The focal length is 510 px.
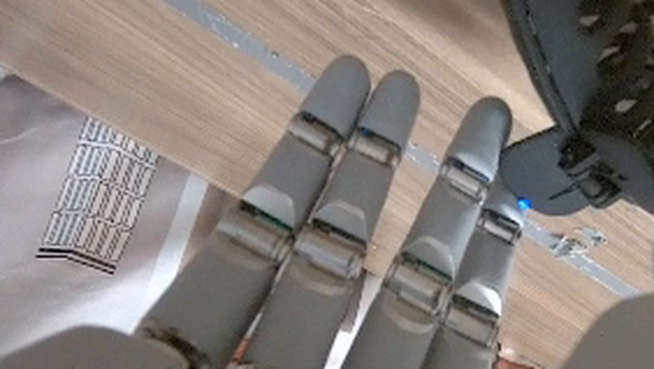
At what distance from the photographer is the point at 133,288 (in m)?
0.488

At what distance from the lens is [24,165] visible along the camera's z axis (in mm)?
501

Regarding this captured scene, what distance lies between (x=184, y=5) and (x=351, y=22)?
0.092 meters

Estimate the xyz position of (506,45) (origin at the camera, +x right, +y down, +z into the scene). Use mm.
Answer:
(65, -46, 188)

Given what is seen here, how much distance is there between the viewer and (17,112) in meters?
0.510

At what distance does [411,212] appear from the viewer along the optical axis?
35.6 centimetres

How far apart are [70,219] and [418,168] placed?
1.115 ft

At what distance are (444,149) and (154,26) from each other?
16.3 cm

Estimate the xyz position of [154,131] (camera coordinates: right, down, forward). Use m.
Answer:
(-0.134, -0.035, 0.456)

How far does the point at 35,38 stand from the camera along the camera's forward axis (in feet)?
1.294

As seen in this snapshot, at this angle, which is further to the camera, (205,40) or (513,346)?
(513,346)

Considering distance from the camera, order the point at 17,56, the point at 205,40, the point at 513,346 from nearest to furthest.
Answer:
the point at 205,40, the point at 17,56, the point at 513,346

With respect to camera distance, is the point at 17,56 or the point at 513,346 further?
the point at 513,346

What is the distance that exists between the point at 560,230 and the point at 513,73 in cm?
12.0

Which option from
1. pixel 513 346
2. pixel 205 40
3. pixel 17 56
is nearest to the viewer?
pixel 205 40

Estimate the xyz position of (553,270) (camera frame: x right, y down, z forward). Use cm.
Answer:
(15.2, 5.2, 32.5)

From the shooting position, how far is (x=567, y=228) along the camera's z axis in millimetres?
273

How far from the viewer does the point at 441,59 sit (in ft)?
0.694

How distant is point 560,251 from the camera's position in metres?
0.296

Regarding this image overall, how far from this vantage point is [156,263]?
19.59 inches

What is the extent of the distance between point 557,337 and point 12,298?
479 mm

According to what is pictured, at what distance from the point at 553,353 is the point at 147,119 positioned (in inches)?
16.80
